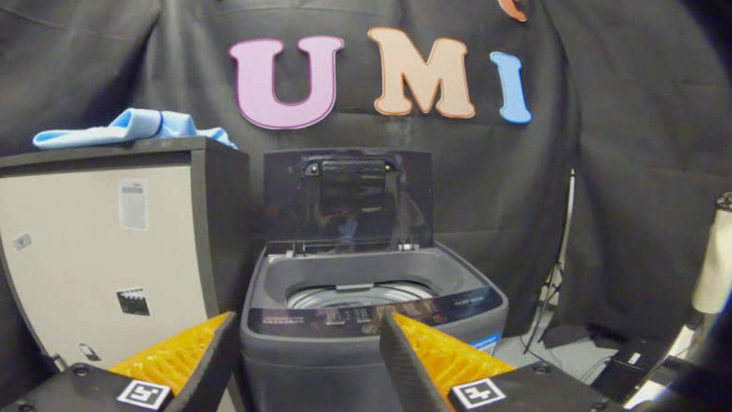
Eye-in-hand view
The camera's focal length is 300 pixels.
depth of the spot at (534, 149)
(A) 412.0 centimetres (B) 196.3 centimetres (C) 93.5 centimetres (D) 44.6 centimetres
C

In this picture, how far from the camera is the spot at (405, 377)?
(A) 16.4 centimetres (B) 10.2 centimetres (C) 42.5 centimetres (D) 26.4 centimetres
B

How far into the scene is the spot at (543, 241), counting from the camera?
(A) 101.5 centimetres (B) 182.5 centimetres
A

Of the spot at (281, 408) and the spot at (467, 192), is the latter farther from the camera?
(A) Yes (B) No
A

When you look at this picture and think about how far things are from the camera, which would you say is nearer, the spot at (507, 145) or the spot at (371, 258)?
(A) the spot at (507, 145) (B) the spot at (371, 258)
B

